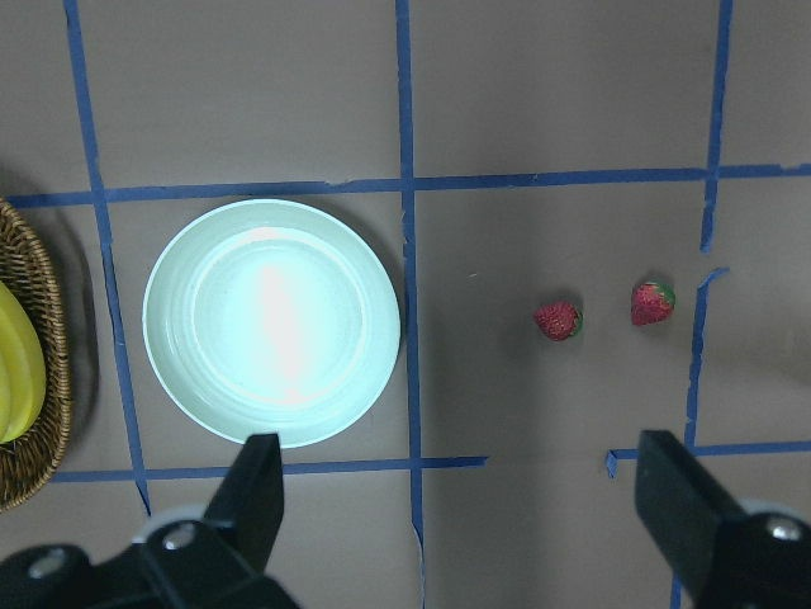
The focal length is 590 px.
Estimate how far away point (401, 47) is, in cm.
43.7
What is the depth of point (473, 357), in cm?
49.1
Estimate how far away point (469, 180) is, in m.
0.46
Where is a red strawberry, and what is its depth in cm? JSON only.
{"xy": [559, 320], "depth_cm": 45.5}
